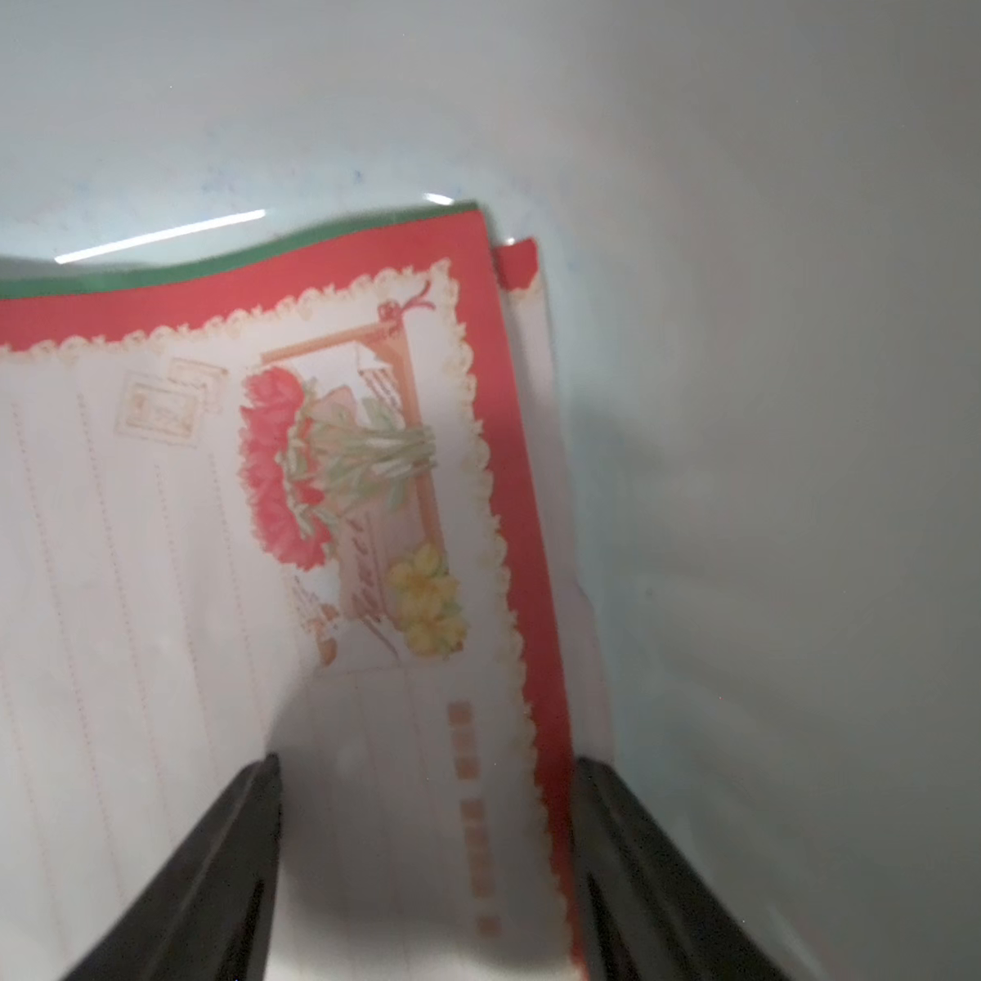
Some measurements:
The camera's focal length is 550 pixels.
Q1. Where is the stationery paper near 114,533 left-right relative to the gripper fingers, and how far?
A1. 0.05 meters left

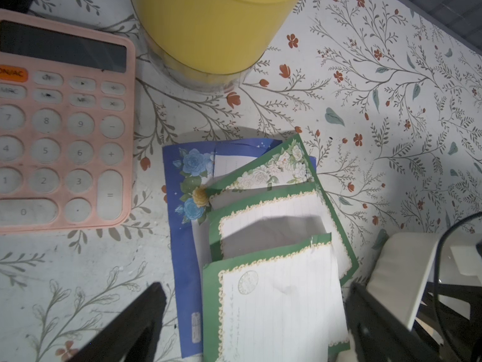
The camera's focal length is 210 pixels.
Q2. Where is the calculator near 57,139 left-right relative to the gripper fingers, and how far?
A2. 0.14 meters left

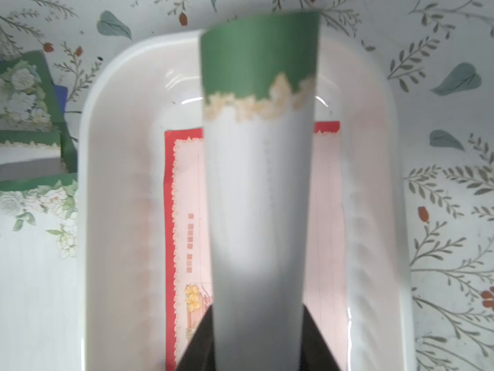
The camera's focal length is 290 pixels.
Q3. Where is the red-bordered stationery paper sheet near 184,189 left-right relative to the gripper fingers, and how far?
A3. 0.06 meters left

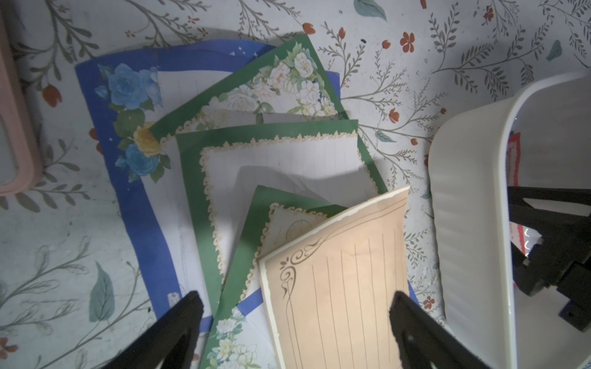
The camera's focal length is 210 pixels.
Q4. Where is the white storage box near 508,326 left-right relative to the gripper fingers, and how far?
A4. 0.15 meters right

